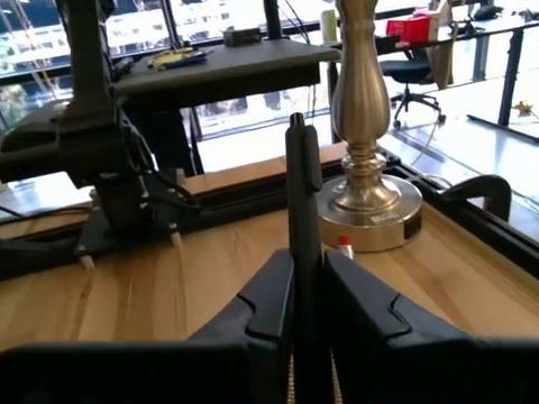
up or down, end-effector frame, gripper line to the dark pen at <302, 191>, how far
19 millimetres up in the tool frame.
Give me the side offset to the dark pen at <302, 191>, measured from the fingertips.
2 millimetres left or so.
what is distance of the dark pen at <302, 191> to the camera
Roughly 113 millimetres.
